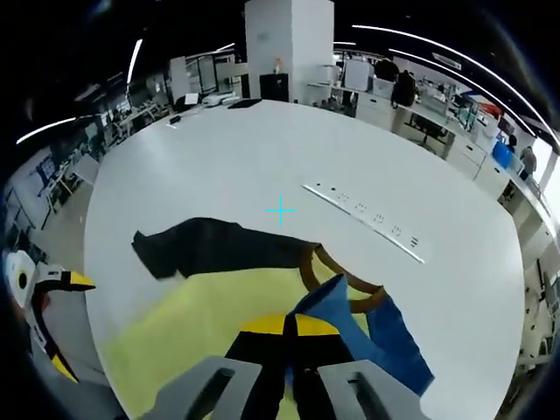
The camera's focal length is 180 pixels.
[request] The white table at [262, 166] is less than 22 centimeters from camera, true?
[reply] no
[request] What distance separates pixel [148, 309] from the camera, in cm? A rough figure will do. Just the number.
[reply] 22
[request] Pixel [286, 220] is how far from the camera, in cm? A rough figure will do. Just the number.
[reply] 33
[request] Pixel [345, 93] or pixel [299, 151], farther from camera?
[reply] pixel [345, 93]
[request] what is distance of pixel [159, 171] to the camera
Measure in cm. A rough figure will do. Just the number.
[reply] 48
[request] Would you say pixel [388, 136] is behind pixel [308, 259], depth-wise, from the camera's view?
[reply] yes
